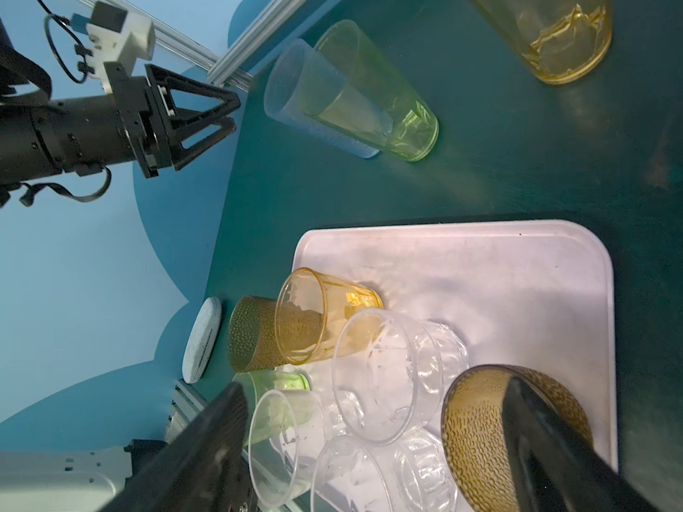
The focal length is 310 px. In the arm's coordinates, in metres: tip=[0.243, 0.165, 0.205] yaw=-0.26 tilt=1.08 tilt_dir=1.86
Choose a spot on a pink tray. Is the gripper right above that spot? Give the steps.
Pink tray: at (521, 275)
Spot straight below the gripper: (553, 372)
Gap right in the picture ≈ -0.009 m
Gap up in the picture ≈ 0.066 m
Picture right, in the arm's axes = (cos(yaw), sin(yaw)) = (cos(-0.26), sin(-0.26)) = (0.966, -0.257)
Picture up, in the arm's axes = (-sin(yaw), cos(yaw)) = (0.257, 0.966)
Move = gap right × picture right + gap up × picture up = -0.009 × (0.966, -0.257) + 0.066 × (0.257, 0.966) = (0.008, 0.066) m
Goal = tip + move = (0.243, 0.165) + (0.008, 0.066) = (0.251, 0.231) m
Distance to move = √(0.008² + 0.066²) = 0.066 m
Lined up (within 0.02 m)? 0.066 ≥ 0.02, so no
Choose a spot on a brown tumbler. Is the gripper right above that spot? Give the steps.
Brown tumbler: at (468, 430)
Spot straight below the gripper: (553, 372)
Gap right in the picture ≈ -0.036 m
Gap up in the picture ≈ -0.029 m
Picture right, in the arm's axes = (cos(yaw), sin(yaw)) = (cos(-0.26), sin(-0.26)) = (0.966, -0.257)
Picture up, in the arm's axes = (-sin(yaw), cos(yaw)) = (0.257, 0.966)
Move = gap right × picture right + gap up × picture up = -0.036 × (0.966, -0.257) + (-0.029) × (0.257, 0.966) = (-0.042, -0.019) m
Goal = tip + move = (0.243, 0.165) + (-0.042, -0.019) = (0.201, 0.146) m
Distance to move = √((-0.042)² + (-0.019)²) = 0.046 m
Lined up (within 0.02 m)? 0.046 ≥ 0.02, so no
